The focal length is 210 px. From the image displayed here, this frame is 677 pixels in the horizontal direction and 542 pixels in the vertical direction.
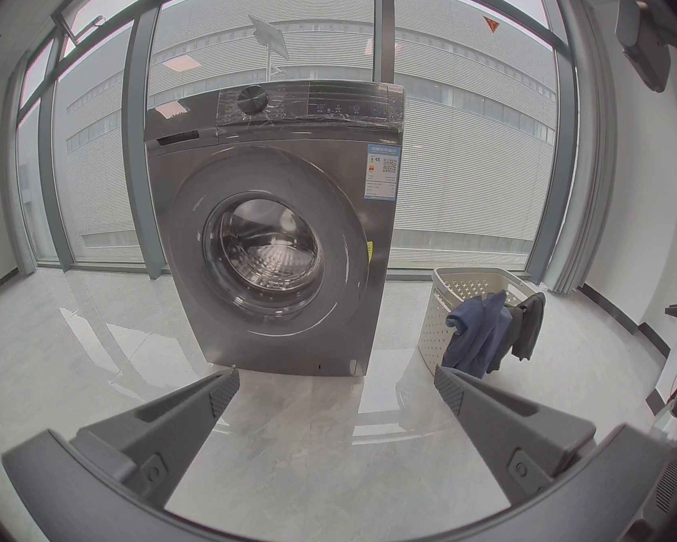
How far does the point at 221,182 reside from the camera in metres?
0.360

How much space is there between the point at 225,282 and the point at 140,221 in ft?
3.685

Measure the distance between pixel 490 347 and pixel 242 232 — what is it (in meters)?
0.727

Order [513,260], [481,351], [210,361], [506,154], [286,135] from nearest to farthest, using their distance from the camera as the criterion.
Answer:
[286,135]
[481,351]
[210,361]
[506,154]
[513,260]

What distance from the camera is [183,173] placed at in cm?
37.0

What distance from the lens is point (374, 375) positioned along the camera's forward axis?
0.704 m

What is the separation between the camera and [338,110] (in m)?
0.325

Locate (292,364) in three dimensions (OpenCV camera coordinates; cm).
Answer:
(-14.8, 30.6, 64.5)

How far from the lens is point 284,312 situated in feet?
1.677

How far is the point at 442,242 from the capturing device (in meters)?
1.319

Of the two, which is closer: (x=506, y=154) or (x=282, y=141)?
(x=282, y=141)

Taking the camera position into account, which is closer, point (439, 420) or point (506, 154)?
point (439, 420)

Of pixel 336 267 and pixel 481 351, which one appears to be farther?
pixel 481 351

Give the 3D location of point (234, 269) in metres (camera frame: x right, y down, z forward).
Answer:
(-0.280, -0.003, 0.530)

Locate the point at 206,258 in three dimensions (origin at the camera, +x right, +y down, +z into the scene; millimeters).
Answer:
(-322, -30, 456)

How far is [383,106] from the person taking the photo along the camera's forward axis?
323mm

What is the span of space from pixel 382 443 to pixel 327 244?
22.30 inches

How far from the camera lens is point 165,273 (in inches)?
48.68

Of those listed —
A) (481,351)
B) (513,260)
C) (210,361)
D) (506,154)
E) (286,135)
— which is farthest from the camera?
(513,260)

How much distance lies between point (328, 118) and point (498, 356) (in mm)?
791

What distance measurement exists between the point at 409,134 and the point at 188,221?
1.155 m

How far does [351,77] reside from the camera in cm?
83.6

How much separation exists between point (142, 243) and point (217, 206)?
122.0 cm
